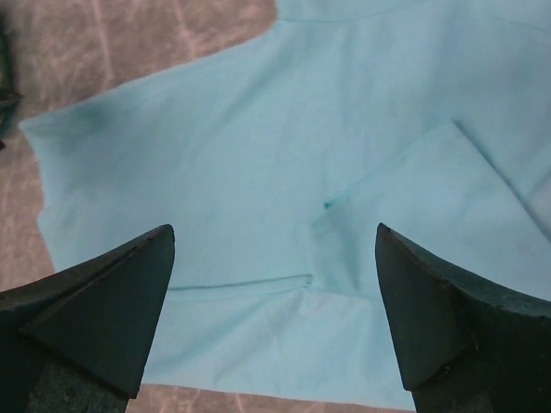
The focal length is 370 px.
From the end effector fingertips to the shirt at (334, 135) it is 17.4 cm.
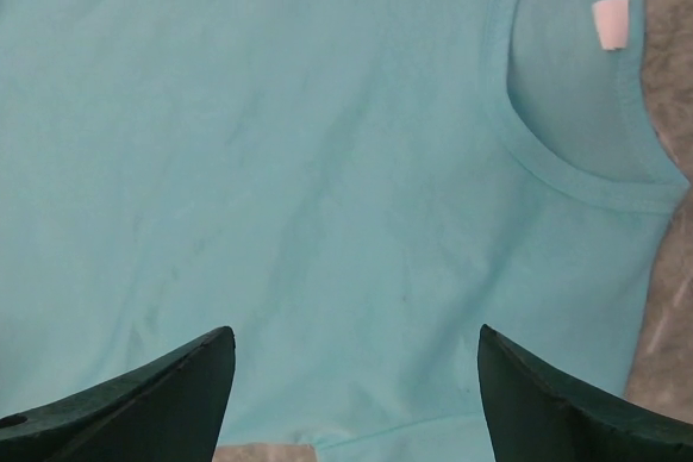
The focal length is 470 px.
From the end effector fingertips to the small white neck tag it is 23.1 cm.
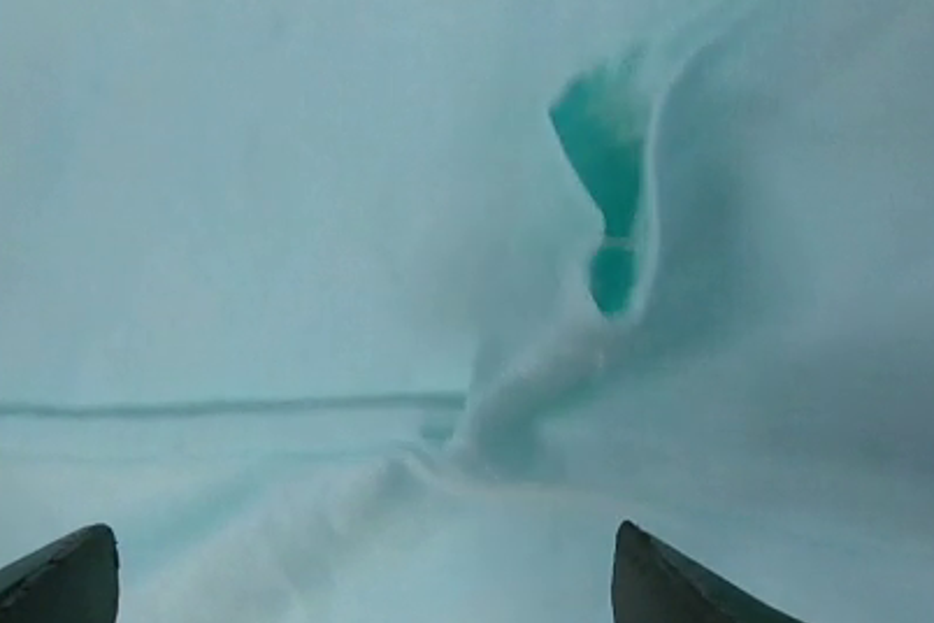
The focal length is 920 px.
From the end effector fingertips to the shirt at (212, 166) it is 11.1 cm.
